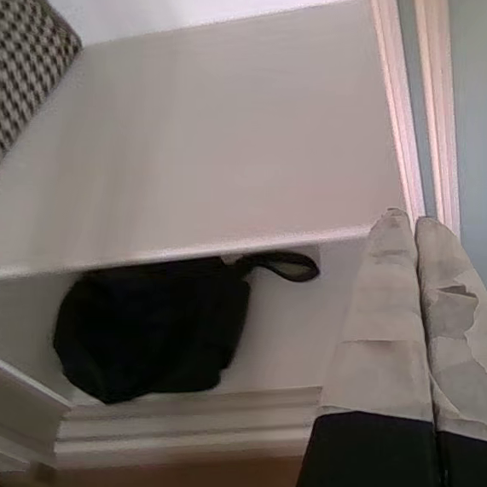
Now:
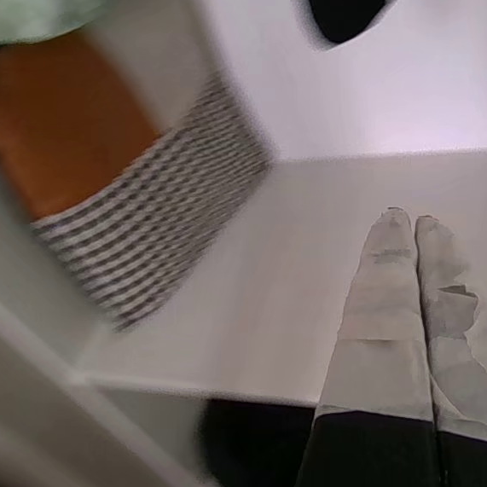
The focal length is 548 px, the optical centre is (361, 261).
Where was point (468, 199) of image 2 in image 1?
[283, 54]
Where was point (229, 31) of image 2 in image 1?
out of view
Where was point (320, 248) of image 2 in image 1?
[138, 120]
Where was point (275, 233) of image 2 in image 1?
[90, 113]
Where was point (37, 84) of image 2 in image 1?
out of view
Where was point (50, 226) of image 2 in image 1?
out of view
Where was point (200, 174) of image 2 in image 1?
out of view
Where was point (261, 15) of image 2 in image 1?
out of view
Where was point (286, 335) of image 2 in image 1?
[111, 203]
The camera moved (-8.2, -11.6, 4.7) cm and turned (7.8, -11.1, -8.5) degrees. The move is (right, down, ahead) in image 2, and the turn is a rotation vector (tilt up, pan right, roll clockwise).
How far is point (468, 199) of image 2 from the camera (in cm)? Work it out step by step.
Match in image 1: (283, 54)
Lens distortion: small
Without the rotation = (283, 54) rotated by (-7.8, 11.1, 8.5) degrees = (415, 135)
Shift in y = 135 − 199 = -64 px
Pixels from centre = 135 − 261 = -126 px
Depth = (focal length × move down − pixels from centre × move ahead) ÷ shift = (548 × (-11.6) − (-126) × 4.7) ÷ (-64) = (-6356.8 − (-592.2)) ÷ (-64) = -5764.6 ÷ (-64) = 90.1 cm
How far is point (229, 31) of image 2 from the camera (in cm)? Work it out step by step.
Match in image 1: out of view, so can't triangulate
Estimated depth ≈ 84.8 cm
